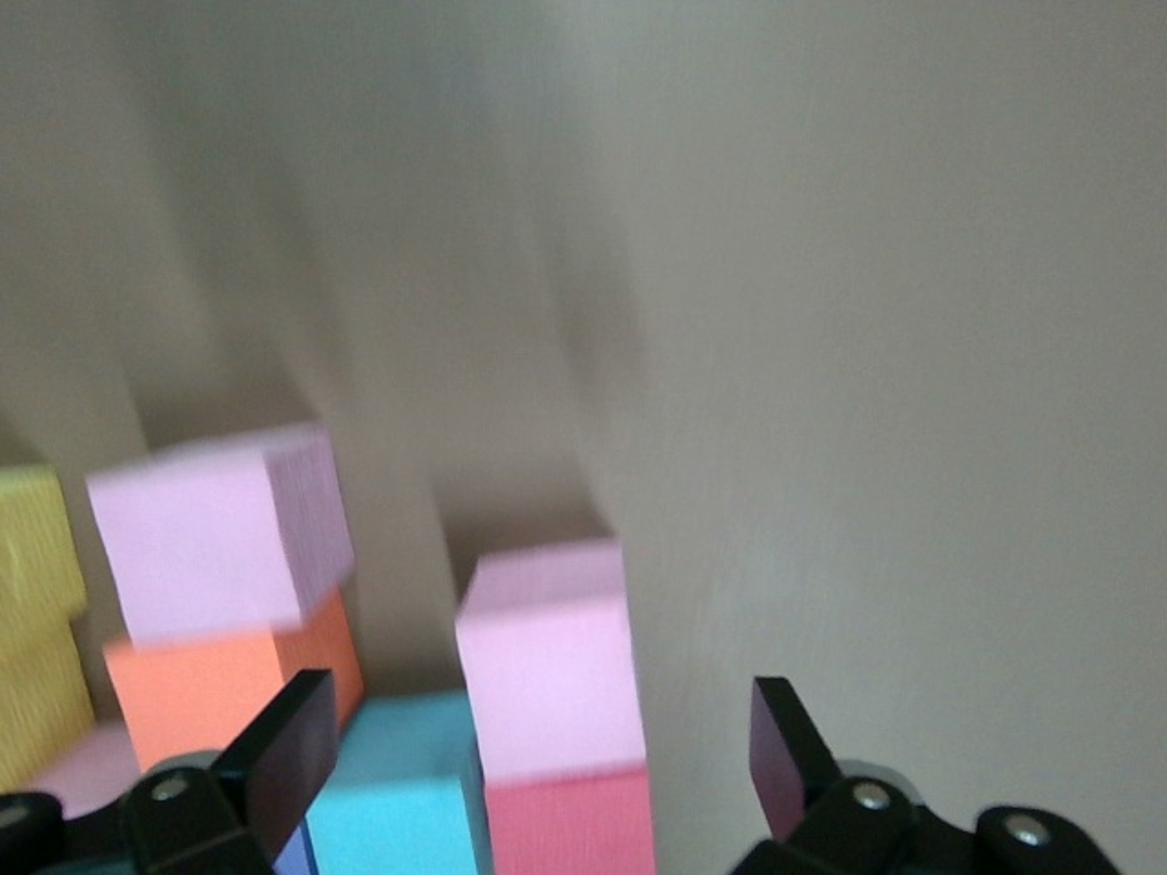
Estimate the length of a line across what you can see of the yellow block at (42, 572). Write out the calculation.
Physical span ≈ 6.9 cm
Endpoints: (42, 465), (42, 633)
Span in pixels = 633 - 465 = 168 px
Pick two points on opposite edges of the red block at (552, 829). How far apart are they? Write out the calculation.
Physical span ≈ 5.5 cm
Endpoints: (491, 835), (652, 820)
Span in pixels = sqrt((652 - 491)^2 + (835 - 820)^2) = 162 px
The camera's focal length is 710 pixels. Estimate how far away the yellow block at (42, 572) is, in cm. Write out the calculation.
Distance from the camera = focal length * physical span / span in pixels = 710 * 6.9 / 168 = 29.2 cm
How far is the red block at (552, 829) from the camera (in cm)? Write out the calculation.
Distance from the camera = focal length * physical span / span in pixels = 710 * 5.5 / 162 = 24.1 cm
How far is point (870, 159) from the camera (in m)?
0.266
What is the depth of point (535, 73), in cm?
26.2
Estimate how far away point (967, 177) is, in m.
0.267
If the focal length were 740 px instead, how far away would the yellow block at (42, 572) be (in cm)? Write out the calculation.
Distance from the camera = focal length * physical span / span in pixels = 740 * 6.9 / 168 = 30.4 cm
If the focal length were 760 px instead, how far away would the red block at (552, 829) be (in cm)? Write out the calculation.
Distance from the camera = focal length * physical span / span in pixels = 760 * 5.5 / 162 = 25.8 cm
